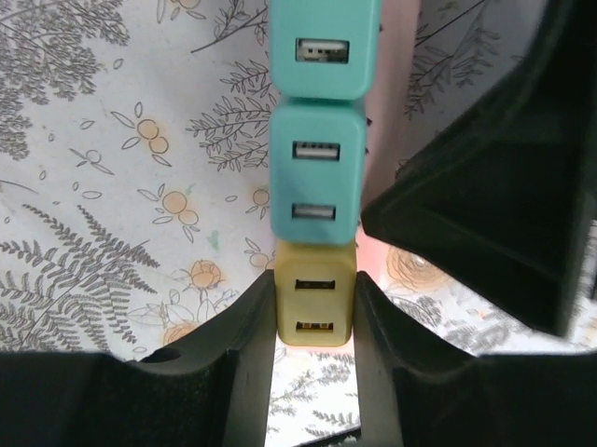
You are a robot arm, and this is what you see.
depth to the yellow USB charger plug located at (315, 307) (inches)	5.1
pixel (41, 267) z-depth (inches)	9.0
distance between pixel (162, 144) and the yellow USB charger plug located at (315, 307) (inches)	4.3
